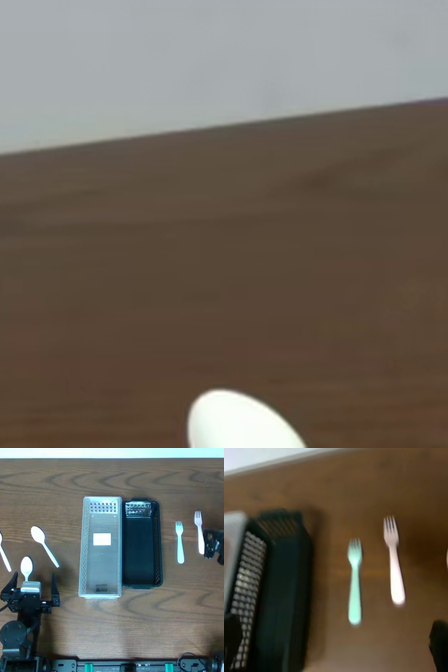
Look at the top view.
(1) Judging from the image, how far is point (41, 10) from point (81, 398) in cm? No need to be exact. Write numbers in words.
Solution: Twenty-eight centimetres.
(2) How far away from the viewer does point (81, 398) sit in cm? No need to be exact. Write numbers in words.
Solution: Thirty-nine centimetres.
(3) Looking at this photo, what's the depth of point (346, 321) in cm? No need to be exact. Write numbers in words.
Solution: Forty-one centimetres.
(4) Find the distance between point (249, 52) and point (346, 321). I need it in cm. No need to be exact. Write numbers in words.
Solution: Twenty-three centimetres.
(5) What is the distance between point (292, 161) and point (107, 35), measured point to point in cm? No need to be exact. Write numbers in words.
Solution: Fourteen centimetres.
